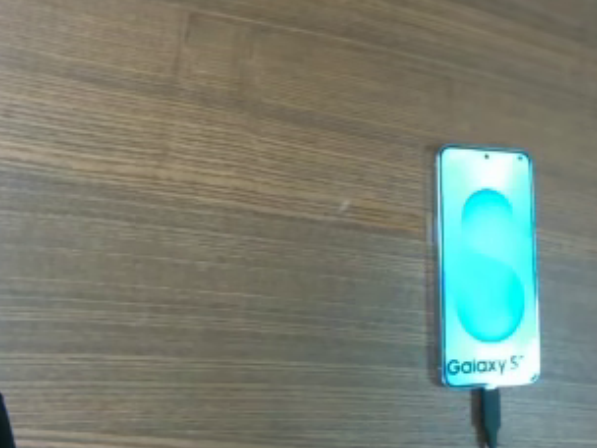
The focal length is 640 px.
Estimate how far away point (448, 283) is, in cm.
38.2
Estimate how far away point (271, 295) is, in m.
0.35
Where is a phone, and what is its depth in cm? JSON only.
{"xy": [488, 248], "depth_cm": 39.3}
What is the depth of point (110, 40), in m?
0.33
